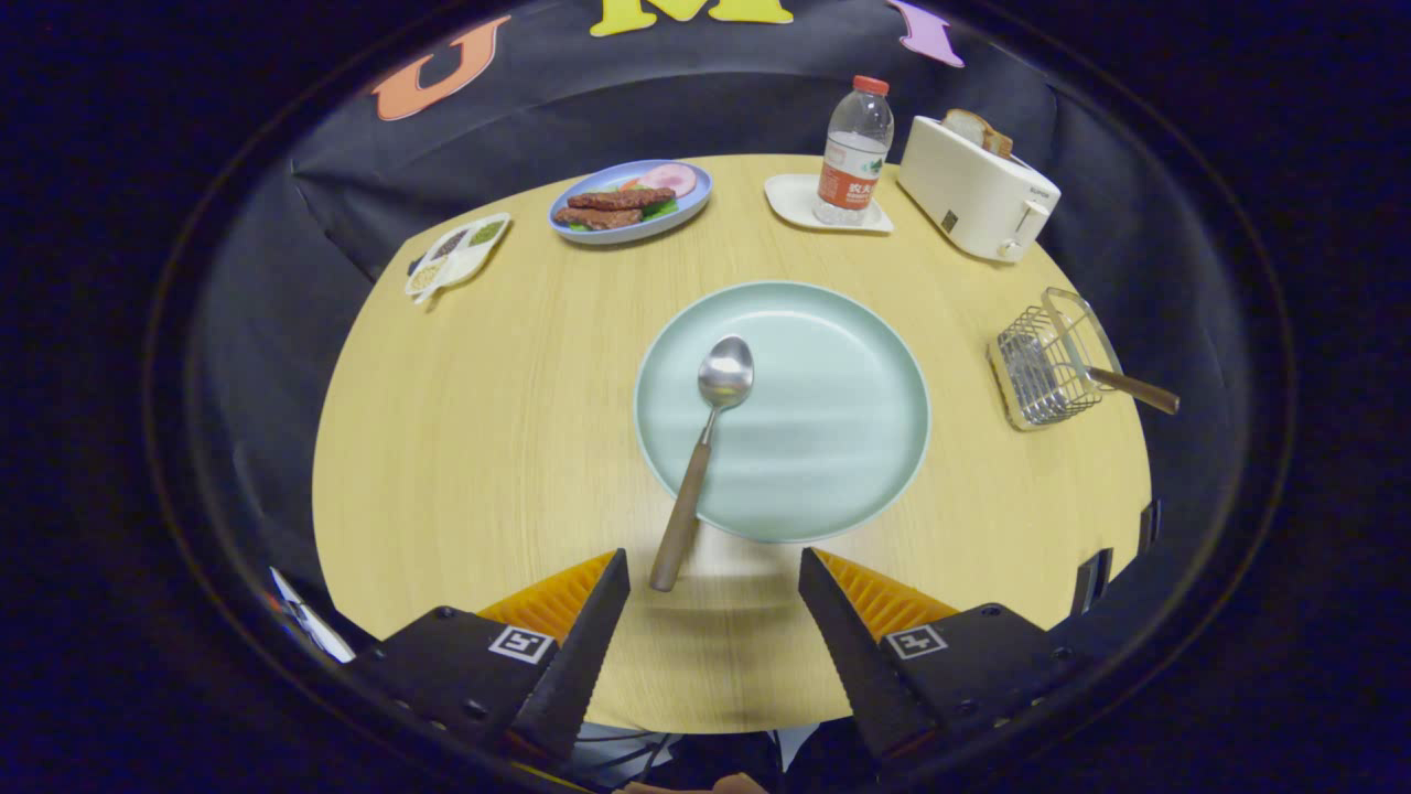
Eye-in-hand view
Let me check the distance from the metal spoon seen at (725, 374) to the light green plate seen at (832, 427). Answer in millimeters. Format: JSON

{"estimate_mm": 87}

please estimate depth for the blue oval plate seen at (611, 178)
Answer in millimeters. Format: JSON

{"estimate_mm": 387}

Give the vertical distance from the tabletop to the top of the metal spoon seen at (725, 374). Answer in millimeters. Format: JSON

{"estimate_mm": 50}

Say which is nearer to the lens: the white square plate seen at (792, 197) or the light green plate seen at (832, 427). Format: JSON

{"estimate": "light green plate"}

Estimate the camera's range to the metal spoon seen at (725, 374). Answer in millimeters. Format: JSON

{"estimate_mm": 251}

